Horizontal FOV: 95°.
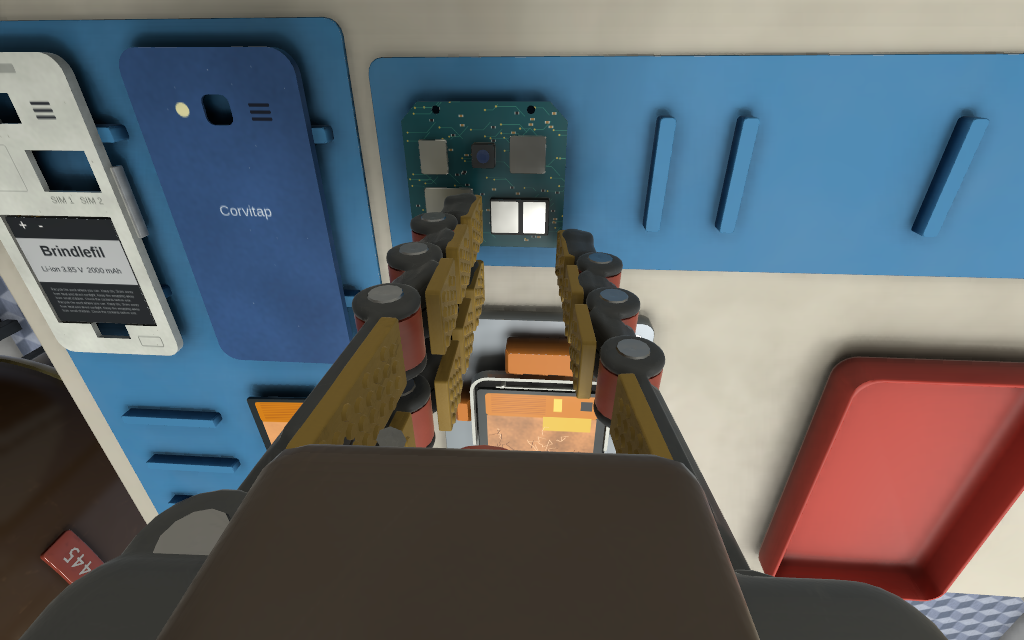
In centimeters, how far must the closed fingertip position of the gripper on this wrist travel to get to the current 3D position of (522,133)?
5.6

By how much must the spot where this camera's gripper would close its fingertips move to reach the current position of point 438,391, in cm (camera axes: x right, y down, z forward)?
(-2.2, 3.5, -4.5)

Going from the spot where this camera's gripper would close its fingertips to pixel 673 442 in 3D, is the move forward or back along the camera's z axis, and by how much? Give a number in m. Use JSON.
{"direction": "back", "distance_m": 0.082}

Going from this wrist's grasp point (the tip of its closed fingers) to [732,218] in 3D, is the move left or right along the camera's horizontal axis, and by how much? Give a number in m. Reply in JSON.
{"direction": "right", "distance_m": 0.087}

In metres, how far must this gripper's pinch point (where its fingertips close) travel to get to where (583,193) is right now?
0.054

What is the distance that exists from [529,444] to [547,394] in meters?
0.034

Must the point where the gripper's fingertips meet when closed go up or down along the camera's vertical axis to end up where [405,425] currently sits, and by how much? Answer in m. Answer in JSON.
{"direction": "down", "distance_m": 0.041}

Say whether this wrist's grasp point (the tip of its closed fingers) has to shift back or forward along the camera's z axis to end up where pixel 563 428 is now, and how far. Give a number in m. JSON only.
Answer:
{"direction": "forward", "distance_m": 0.068}

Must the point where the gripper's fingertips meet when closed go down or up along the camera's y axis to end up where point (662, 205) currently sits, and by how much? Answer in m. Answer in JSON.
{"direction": "up", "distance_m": 0.029}

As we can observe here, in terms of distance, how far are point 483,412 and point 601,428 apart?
0.194ft

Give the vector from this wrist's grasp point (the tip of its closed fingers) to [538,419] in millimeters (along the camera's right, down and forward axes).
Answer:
(11, 66, 67)

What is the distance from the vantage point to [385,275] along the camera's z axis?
22.5 centimetres

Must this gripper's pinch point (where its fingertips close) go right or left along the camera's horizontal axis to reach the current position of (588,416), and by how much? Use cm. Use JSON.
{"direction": "right", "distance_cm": 3.5}

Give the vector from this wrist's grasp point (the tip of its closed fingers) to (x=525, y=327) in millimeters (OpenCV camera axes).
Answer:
(4, 20, 55)

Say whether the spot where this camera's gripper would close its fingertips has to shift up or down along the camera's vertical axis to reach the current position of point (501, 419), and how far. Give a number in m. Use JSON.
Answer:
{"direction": "down", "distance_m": 0.067}

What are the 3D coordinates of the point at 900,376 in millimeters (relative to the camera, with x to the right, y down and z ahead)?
(173, 25, 210)

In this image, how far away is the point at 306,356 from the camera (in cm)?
23.6

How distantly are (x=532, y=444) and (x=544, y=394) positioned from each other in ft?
0.109

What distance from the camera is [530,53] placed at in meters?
0.176

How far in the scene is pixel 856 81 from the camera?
0.559ft
